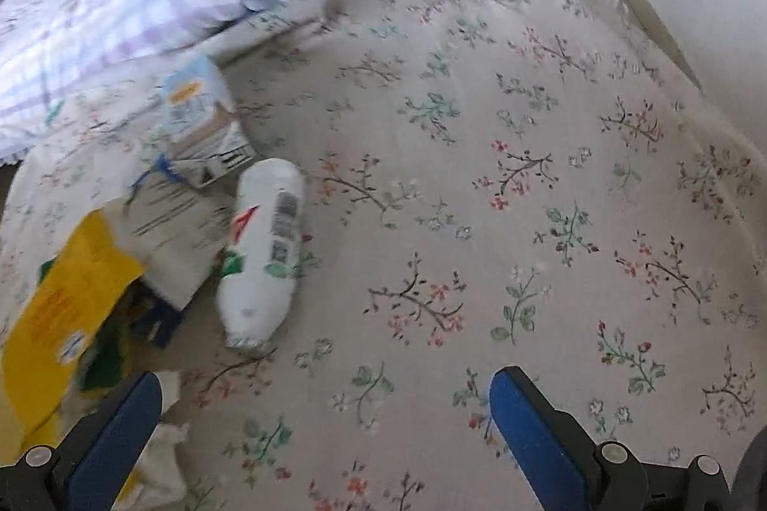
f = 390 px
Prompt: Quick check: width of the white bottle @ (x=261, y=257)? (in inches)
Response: 1.7 in.

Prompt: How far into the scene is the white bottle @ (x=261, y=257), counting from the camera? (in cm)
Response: 20.5 cm.

